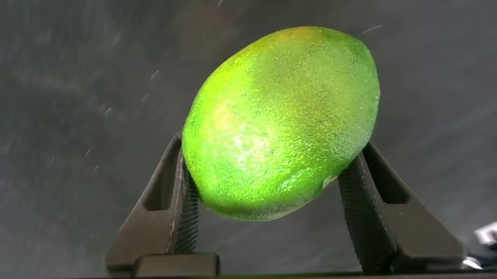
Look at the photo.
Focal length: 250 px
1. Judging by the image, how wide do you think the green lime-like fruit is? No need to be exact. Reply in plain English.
The real-world width of the green lime-like fruit is close to 5 cm.
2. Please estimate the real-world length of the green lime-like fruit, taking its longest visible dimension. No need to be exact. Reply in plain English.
End to end, the green lime-like fruit spans about 8 cm.
